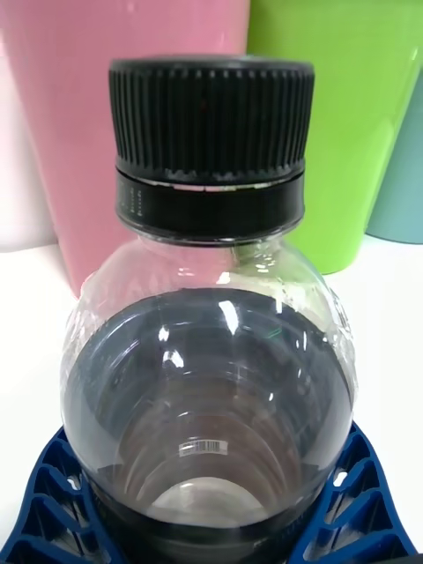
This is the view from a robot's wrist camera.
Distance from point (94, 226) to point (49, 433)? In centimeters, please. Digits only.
13.3
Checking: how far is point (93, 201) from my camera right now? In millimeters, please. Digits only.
226
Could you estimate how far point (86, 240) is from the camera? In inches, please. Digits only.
9.8
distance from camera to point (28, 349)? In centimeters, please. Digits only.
25.8
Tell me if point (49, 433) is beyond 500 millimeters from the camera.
No.
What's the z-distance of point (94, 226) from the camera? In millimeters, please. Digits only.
238
